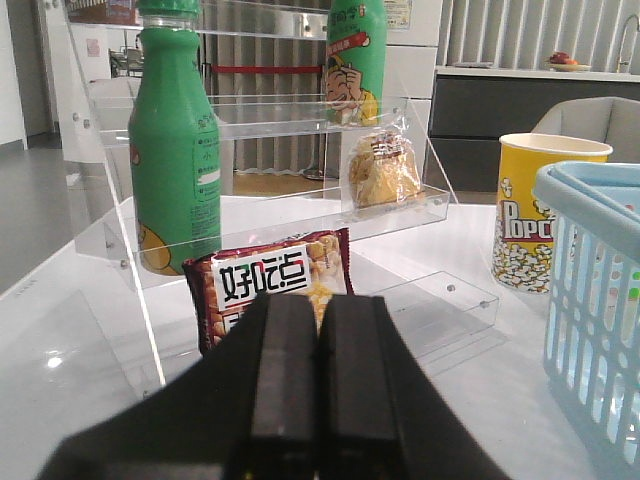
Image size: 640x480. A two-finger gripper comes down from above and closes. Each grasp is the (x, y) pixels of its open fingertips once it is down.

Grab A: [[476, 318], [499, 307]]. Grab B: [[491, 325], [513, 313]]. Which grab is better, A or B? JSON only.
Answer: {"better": "A", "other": "slips"}

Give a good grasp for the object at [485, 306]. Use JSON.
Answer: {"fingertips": [[467, 318], [508, 307]]}

